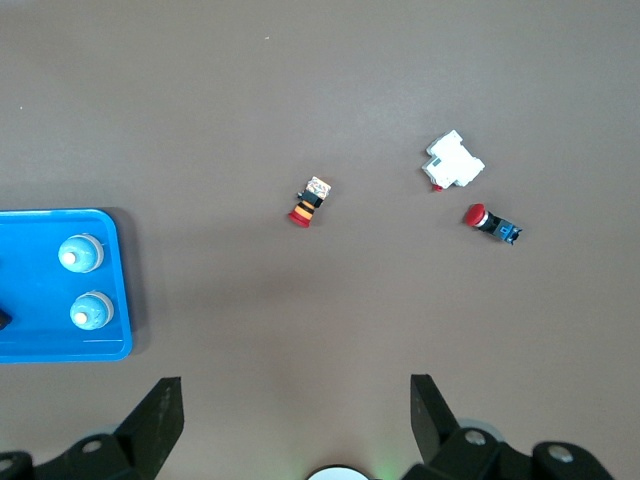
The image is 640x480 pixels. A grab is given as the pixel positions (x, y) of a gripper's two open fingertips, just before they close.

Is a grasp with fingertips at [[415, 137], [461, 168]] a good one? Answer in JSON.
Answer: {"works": false, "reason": "finger_hits_object"}

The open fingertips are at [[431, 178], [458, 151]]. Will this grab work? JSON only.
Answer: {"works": false, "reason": "too_narrow"}

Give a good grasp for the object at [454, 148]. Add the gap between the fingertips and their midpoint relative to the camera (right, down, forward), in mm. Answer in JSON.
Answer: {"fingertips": [[424, 183], [466, 145]], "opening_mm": 85, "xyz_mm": [190, -118, 596]}

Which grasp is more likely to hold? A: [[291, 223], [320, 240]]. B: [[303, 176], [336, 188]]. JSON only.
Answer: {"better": "B", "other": "slips"}

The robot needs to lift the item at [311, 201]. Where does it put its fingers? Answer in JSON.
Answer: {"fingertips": [[295, 192], [324, 209]]}

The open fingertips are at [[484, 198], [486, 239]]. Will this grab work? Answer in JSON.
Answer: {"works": true}

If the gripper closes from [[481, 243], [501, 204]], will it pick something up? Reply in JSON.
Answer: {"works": true}

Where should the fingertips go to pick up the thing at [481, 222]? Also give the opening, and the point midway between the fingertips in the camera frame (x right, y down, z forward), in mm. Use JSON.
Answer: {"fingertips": [[482, 237], [498, 210]], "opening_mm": 48, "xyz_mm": [267, -28, 612]}

